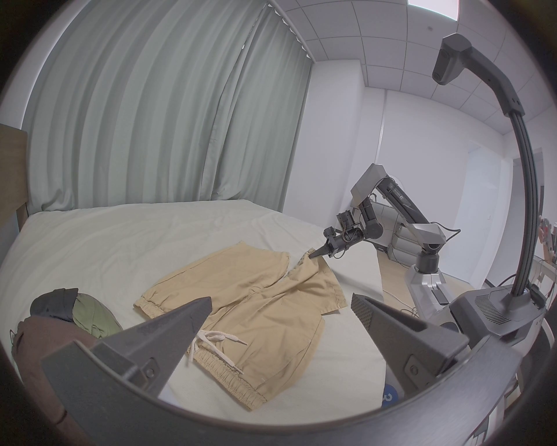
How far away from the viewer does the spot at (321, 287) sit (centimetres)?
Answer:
43.9 centimetres.
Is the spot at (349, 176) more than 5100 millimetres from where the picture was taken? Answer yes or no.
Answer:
No.
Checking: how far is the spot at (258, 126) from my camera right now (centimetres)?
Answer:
148.0 centimetres.
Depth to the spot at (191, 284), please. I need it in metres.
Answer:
0.340 metres.
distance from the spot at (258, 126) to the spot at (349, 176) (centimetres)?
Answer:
175.3 centimetres.
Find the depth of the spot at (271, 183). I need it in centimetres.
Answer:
206.5 centimetres.
